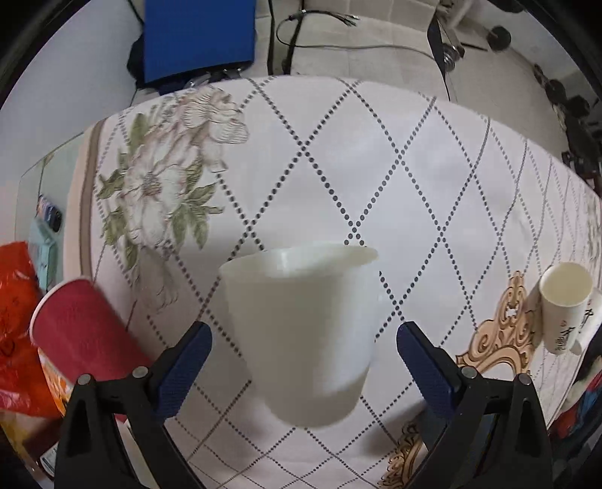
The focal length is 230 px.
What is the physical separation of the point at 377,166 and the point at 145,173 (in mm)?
167

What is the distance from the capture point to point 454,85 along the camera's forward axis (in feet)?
0.426

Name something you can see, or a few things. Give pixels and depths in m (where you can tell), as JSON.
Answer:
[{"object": "plain white cup", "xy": [305, 331]}, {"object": "blue panel", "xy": [199, 38]}, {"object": "red plastic bag", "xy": [15, 320]}, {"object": "red ribbed paper cup", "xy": [79, 335]}, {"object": "patterned tablecloth", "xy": [376, 158], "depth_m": 0.138}, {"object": "printed paper cup", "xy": [564, 309]}]

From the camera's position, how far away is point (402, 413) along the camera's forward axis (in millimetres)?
154

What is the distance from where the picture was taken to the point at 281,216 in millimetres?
140

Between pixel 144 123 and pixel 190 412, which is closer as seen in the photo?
pixel 144 123

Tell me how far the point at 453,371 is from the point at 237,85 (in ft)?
0.686

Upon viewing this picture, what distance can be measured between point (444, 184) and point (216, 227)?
162mm

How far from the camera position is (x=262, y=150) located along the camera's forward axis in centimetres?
13.6

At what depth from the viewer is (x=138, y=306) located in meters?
0.143

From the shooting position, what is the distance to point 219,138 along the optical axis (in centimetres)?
13.4

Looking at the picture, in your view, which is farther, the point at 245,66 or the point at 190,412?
the point at 190,412

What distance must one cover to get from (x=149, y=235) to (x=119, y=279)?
0.166 feet

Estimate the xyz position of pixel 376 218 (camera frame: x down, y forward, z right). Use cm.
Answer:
(-2.4, 14.1, 4.7)

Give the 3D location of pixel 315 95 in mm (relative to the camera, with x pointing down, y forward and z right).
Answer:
(-111, 132, 9)

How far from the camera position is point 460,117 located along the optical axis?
0.438 ft

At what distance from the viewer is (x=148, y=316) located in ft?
0.473
